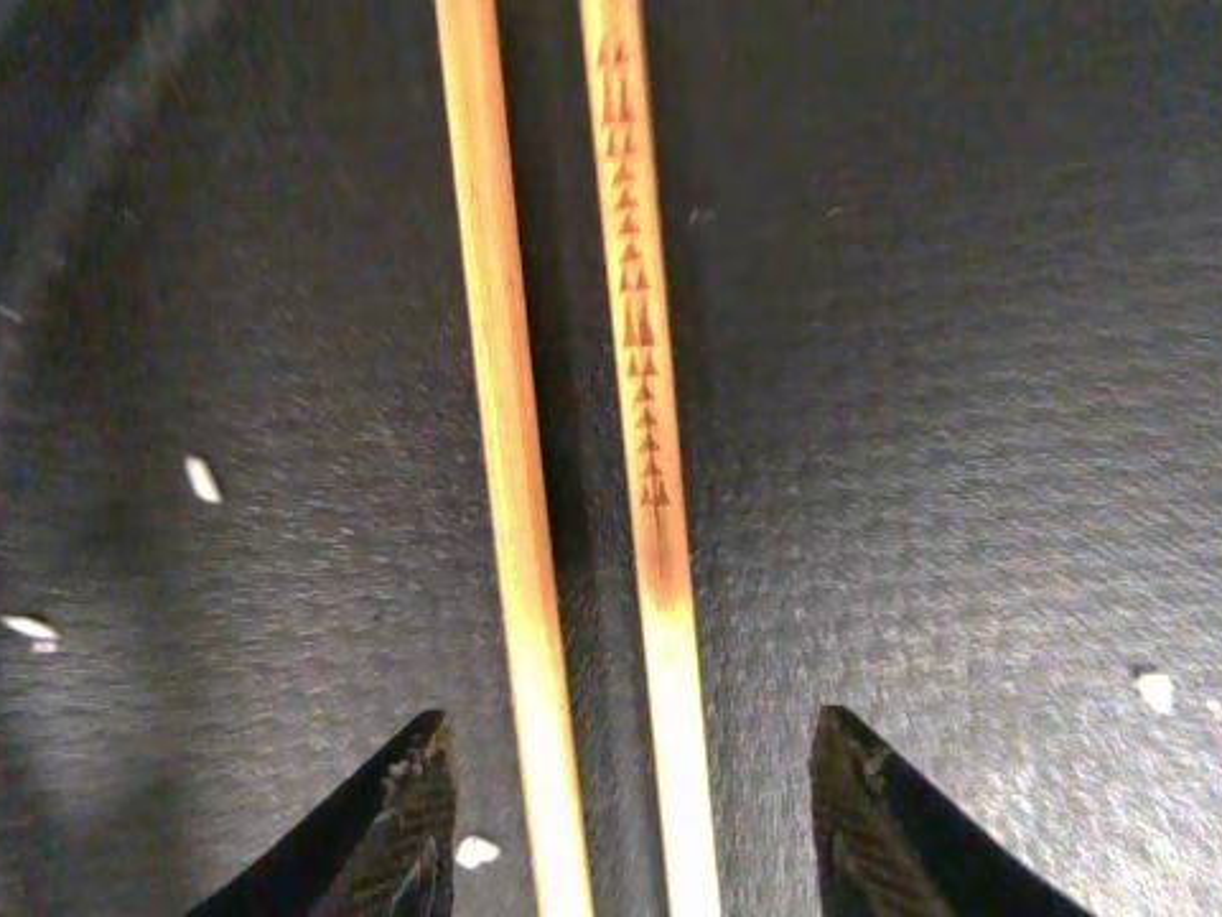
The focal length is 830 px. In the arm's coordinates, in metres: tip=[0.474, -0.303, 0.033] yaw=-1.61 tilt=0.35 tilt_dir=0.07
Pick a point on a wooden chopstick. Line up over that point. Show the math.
Wooden chopstick: pixel (477, 90)
Going straight down, the gripper lands at: (643, 660)
Error right in the image ≈ -0.024 m
Error up in the image ≈ 0.082 m
Image right, in the arm's axes = (cos(yaw), sin(yaw)) = (cos(-1.61), sin(-1.61)) = (-0.039, -0.999)
Image up, in the arm's axes = (-sin(yaw), cos(yaw)) = (0.999, -0.039)
Move = error right × image right + error up × image up = -0.024 × (-0.039, -0.999) + 0.082 × (0.999, -0.039) = (0.083, 0.021) m
Goal = tip + move = (0.474, -0.303) + (0.083, 0.021) = (0.557, -0.282) m
Distance to move = √(0.083² + 0.021²) = 0.086 m
Lined up to begin with (within 0.02 m)? 0.086 ≥ 0.02, so no
